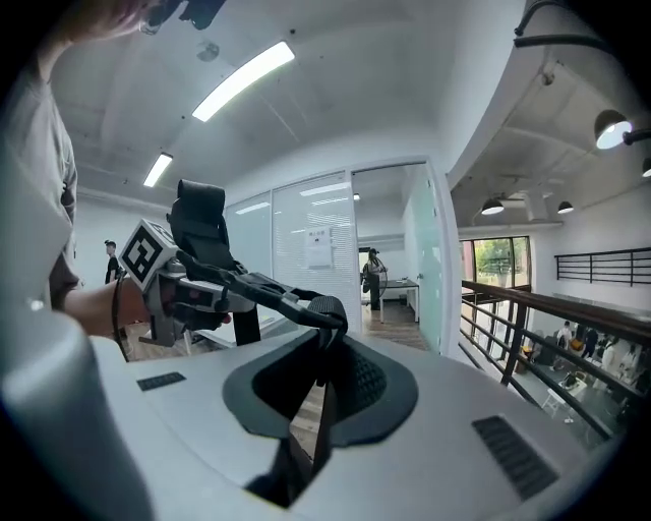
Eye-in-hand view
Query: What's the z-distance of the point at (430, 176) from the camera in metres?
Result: 1.33 m.
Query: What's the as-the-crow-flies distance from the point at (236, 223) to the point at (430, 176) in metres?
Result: 2.73 m.
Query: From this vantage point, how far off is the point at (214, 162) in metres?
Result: 2.17 m.
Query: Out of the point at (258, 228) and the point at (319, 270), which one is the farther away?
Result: The point at (258, 228).
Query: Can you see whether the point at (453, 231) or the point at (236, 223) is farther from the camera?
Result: The point at (236, 223).
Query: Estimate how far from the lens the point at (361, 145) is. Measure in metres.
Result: 1.60 m.
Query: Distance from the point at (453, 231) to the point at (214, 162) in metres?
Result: 3.70 m.
